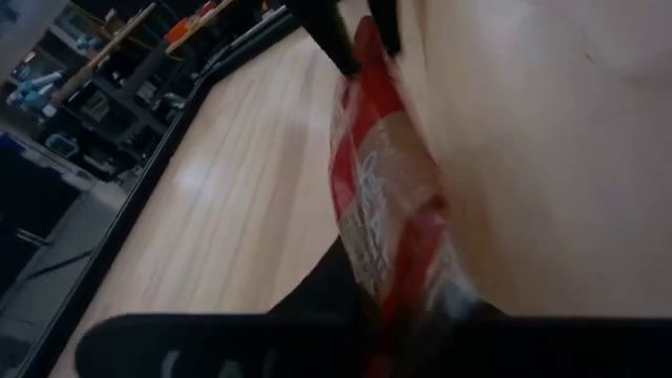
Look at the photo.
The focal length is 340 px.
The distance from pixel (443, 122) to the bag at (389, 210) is 0.156 m.
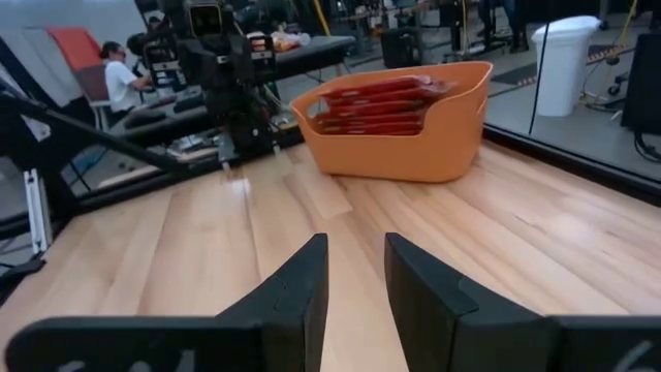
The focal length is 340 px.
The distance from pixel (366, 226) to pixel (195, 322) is 0.376 m.
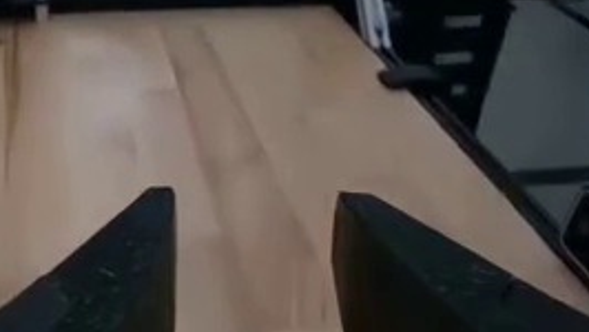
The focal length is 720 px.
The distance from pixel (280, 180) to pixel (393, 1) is 0.358 m.
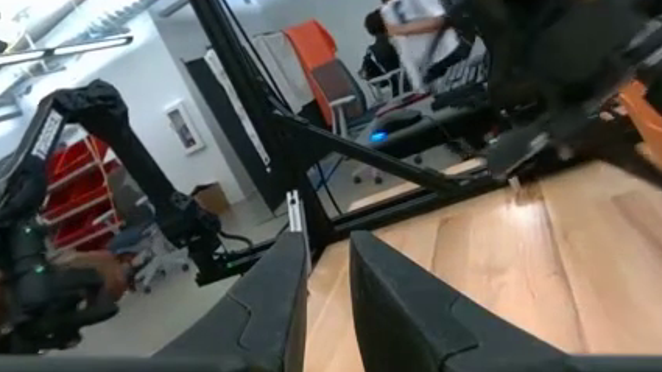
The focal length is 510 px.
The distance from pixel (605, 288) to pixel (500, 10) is 0.258 m.
